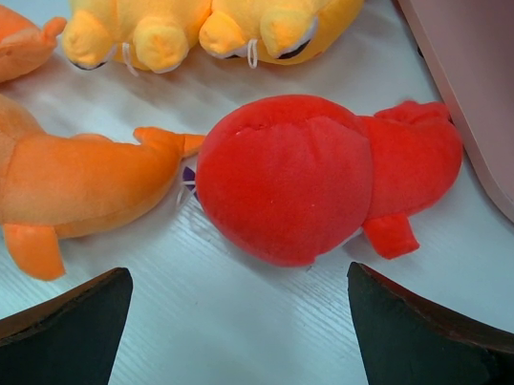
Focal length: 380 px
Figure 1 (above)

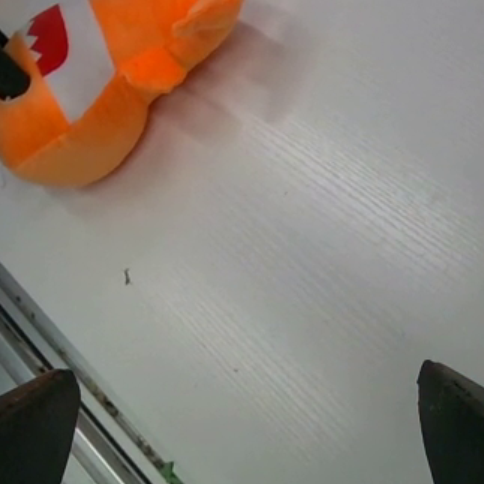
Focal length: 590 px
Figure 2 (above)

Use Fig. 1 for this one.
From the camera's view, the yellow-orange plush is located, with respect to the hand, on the left.
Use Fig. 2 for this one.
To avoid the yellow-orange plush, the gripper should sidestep right.
